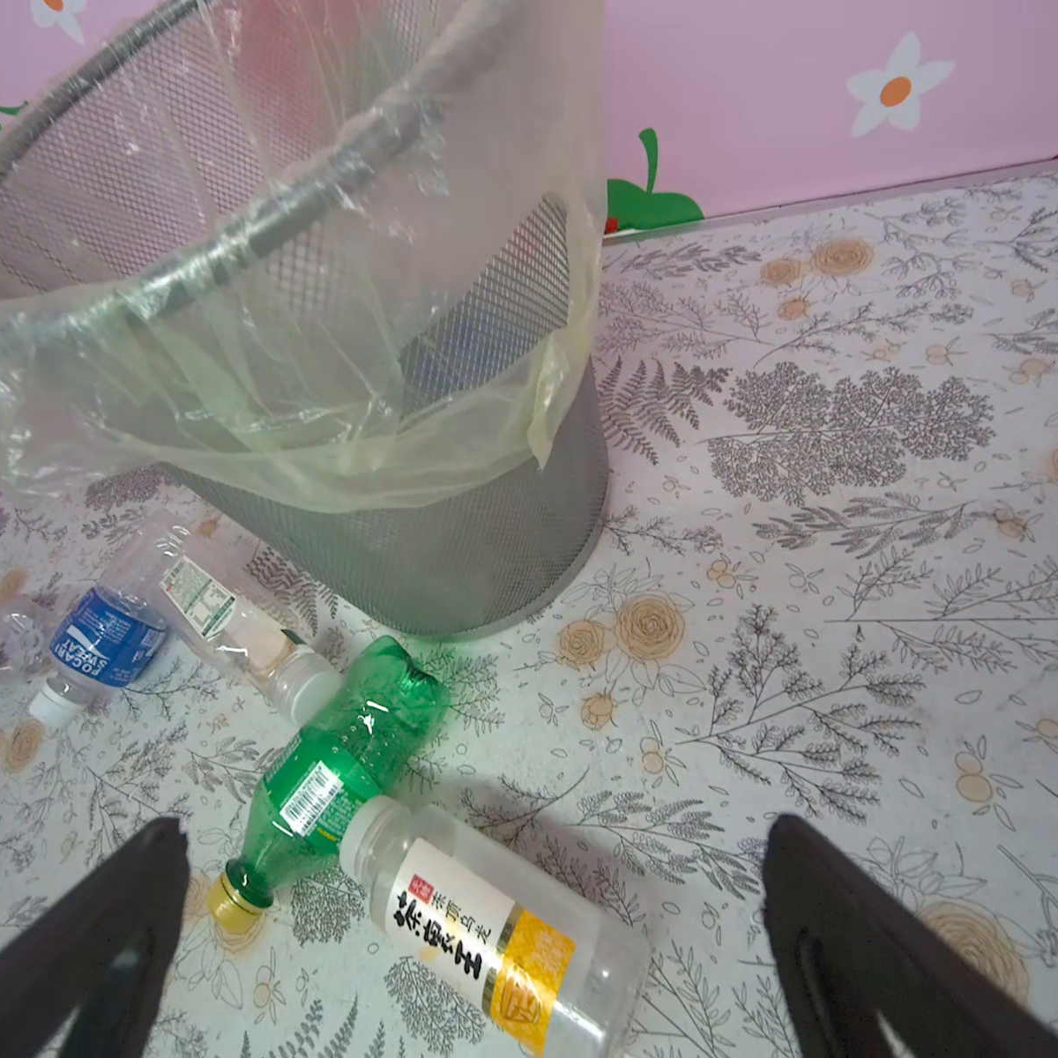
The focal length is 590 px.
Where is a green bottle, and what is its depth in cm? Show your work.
Position in the image: (340, 765)
Edge pixels: (278, 762), (351, 817)
Span in pixels = √((351 - 278)² + (817 - 762)²) = 91 px
Physical span ≈ 4.8 cm
Depth = focal length × physical span / span in pixels = 590 × 4.8 / 91 = 31.1 cm
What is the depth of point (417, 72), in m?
0.148
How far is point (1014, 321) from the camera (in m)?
0.369
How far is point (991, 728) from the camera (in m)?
0.274
